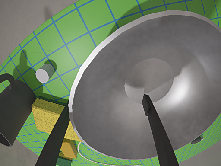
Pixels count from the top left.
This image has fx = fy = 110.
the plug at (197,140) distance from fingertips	34.8 centimeters.
